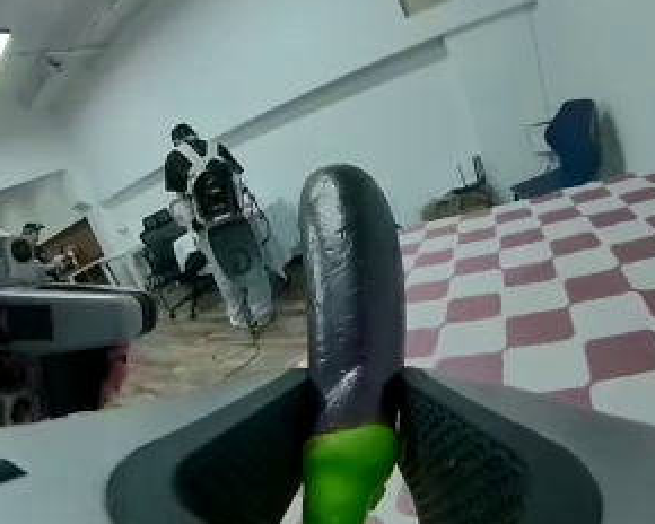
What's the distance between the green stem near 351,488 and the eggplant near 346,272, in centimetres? 6.2 cm
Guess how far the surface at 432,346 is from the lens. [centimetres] 46.1 cm
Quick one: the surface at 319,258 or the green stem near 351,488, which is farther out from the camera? The surface at 319,258
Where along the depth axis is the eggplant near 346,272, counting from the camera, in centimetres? 10.6 cm
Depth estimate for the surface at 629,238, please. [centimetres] 44.0 cm
